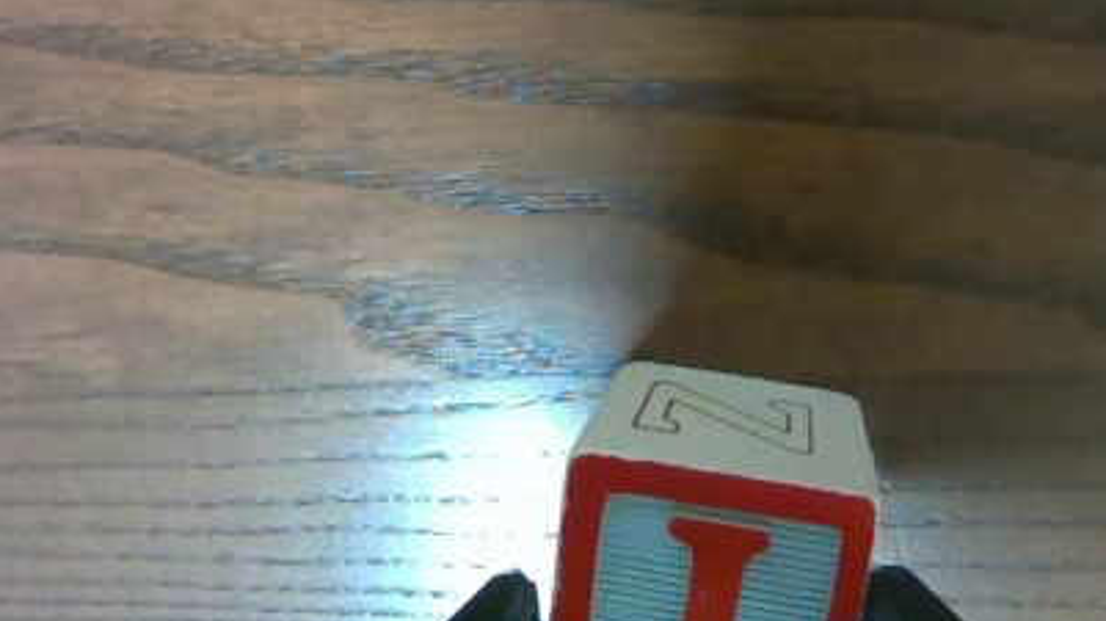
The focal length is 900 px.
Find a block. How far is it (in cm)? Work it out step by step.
Position in the image: (718, 489)
Edges: (562, 533), (864, 583)
Span in pixels = √((864 − 562)² + (583 − 533)²) = 306 px
Actual span ≈ 2.9 cm
Depth = focal length × actual span / span in pixels = 900 × 2.9 / 306 = 8.5 cm
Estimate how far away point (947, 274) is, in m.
0.107
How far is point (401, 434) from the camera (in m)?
0.119
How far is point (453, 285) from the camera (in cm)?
11.4
